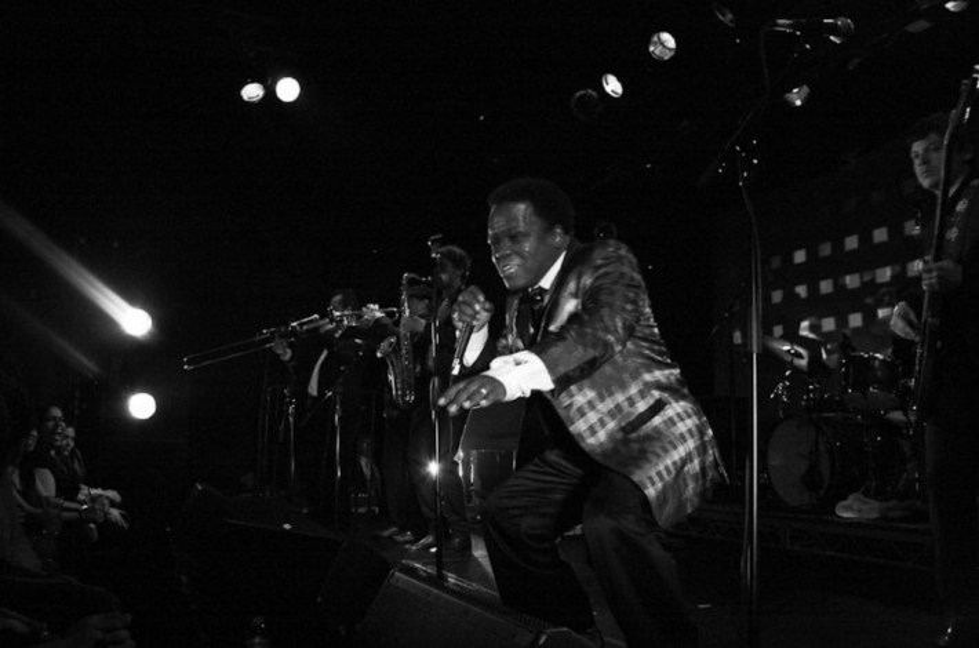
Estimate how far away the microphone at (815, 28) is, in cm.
286.7
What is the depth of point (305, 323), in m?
8.47
